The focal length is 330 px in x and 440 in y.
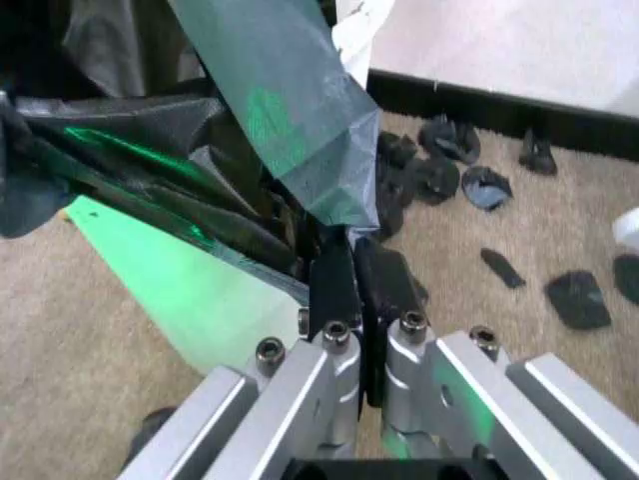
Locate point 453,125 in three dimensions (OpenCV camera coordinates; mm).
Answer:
(218, -137, 506)

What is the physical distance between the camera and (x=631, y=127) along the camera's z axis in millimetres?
451

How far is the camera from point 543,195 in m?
0.445

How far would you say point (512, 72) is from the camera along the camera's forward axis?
0.461m

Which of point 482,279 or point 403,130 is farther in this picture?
point 403,130

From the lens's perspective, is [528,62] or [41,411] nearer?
[41,411]

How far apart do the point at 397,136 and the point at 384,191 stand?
0.102 metres

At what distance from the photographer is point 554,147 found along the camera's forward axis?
0.488 metres

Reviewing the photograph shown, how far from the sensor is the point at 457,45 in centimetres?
46.3

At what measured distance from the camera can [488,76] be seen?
1.553ft

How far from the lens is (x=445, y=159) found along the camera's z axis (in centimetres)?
47.6

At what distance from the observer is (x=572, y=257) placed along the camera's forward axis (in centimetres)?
39.6

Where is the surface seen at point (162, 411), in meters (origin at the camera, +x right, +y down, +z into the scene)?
(-0.152, 0.127, 0.323)

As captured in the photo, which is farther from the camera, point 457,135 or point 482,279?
point 457,135

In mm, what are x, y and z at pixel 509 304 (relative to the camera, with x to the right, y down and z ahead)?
(222, 53, 367)

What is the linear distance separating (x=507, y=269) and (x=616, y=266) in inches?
5.20

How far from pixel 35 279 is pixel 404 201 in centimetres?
48.2

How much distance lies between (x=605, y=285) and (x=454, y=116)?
0.854 ft

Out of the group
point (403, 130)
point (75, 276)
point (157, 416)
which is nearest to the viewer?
point (157, 416)

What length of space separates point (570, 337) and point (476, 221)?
5.55 inches

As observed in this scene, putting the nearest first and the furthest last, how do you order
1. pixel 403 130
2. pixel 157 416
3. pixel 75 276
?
pixel 157 416 → pixel 75 276 → pixel 403 130

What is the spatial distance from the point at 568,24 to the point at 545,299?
0.269 m

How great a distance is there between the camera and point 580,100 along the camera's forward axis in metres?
0.455
